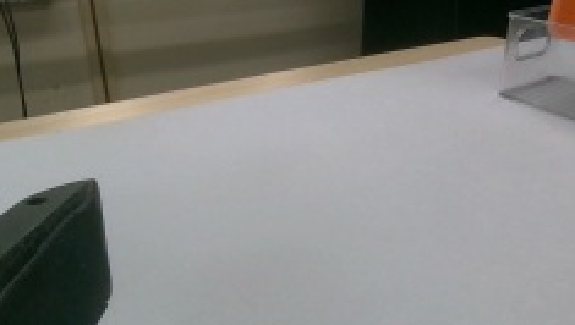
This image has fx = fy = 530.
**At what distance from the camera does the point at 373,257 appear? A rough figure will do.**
260mm

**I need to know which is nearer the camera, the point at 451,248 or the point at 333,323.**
The point at 333,323

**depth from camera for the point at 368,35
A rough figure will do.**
1534mm

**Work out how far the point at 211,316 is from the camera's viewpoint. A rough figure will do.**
224mm

